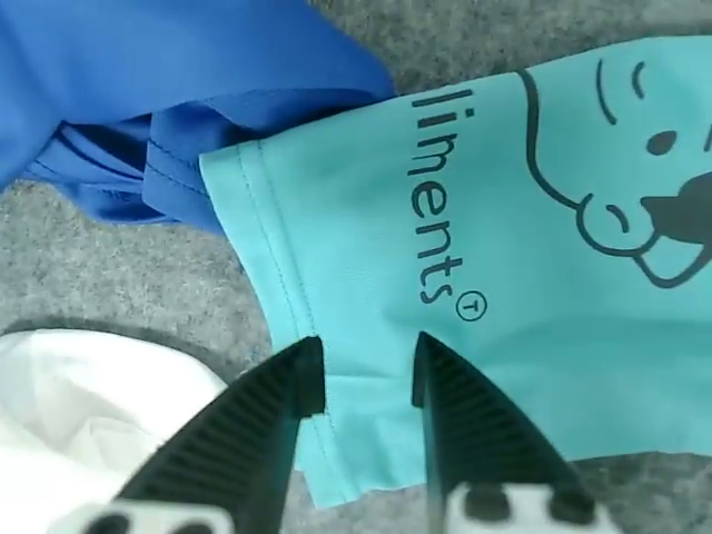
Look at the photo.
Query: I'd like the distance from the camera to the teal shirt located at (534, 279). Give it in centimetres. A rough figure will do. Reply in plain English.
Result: 18 centimeters.
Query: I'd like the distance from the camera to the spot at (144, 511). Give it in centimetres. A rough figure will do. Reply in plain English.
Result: 7 centimeters.
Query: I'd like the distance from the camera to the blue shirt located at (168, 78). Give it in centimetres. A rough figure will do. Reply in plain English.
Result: 13 centimeters.
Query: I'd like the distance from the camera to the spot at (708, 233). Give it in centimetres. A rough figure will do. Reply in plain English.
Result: 18 centimeters.
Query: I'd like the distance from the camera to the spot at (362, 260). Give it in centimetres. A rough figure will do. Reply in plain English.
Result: 17 centimeters.
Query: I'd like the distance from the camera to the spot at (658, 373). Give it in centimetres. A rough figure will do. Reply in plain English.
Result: 19 centimeters.
